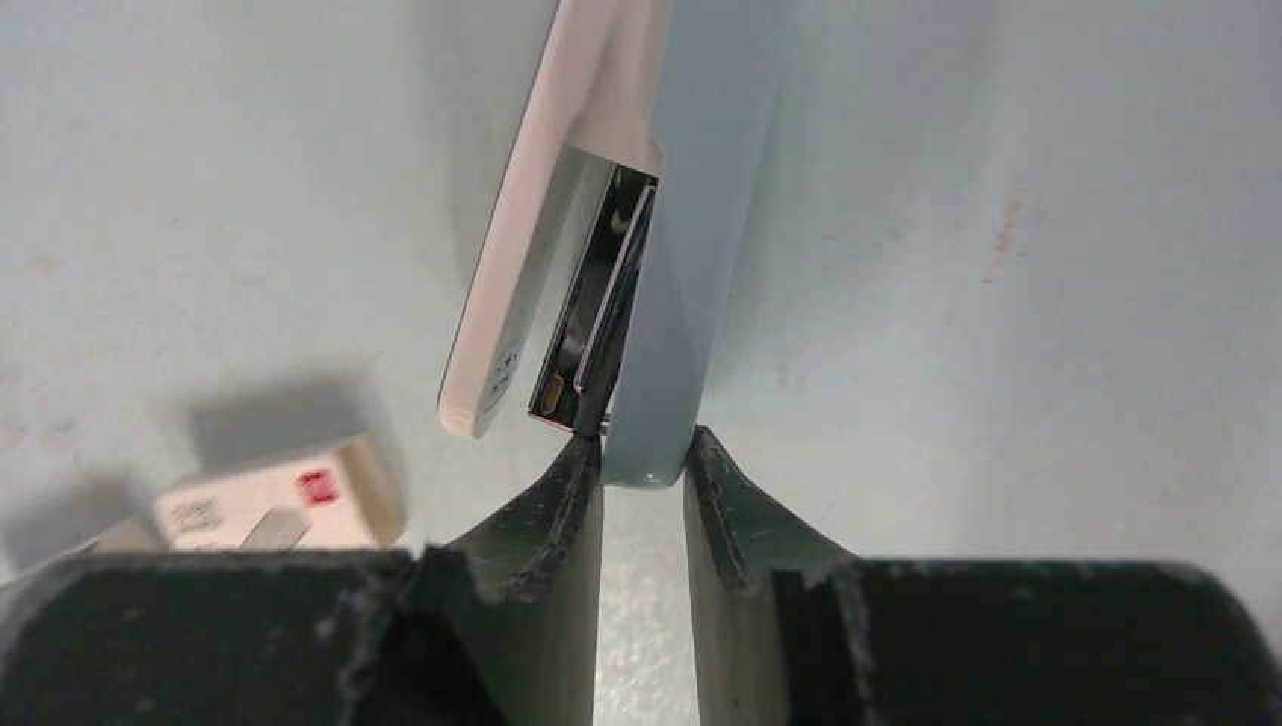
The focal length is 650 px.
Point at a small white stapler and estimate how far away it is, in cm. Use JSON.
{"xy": [652, 94], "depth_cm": 11.8}
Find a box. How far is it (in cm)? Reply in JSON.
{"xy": [309, 499], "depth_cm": 16.1}
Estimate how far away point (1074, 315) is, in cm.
14.4
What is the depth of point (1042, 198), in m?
0.137
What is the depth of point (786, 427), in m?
0.160
